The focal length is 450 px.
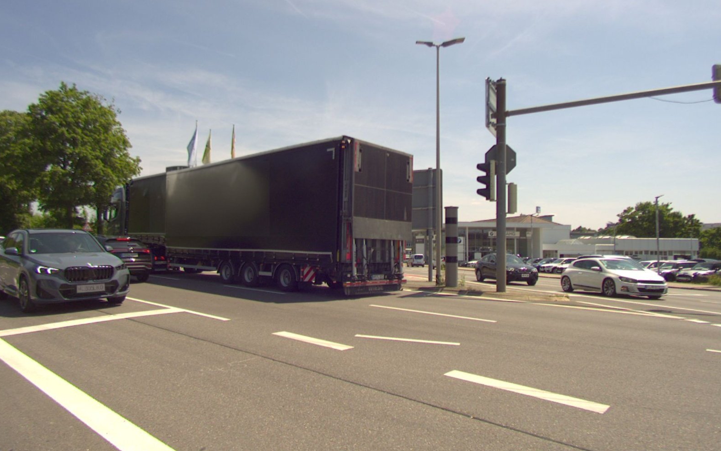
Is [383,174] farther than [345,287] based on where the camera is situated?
No

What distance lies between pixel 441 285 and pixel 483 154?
4.30 metres

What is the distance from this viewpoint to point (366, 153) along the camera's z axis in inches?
431

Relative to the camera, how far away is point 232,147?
40.5m

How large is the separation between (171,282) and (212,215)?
271 centimetres

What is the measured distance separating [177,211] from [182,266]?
206 centimetres

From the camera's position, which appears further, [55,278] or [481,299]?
[481,299]

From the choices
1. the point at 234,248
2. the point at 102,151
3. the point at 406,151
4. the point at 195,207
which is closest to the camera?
the point at 406,151

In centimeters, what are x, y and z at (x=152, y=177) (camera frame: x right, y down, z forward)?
(-871, -197, 1874)

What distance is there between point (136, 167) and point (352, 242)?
169ft

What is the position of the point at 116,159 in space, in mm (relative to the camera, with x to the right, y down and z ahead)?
(-26855, -7104, 49166)

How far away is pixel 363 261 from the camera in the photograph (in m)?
10.8

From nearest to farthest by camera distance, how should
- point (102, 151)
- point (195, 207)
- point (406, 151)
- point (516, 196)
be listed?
point (406, 151) < point (516, 196) < point (195, 207) < point (102, 151)

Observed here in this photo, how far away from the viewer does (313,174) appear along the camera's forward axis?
39.4 ft

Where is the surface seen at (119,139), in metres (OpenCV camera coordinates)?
(-26.34, -9.17, 48.85)

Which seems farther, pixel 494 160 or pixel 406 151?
pixel 494 160

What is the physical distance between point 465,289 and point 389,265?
3.71 meters

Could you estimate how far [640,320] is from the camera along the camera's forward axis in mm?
8537

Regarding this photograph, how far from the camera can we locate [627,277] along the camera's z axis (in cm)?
1529

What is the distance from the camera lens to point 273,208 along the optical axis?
13.1 metres

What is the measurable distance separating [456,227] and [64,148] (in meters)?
44.7

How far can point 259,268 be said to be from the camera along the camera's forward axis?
44.2ft

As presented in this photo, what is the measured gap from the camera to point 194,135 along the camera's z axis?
38925mm
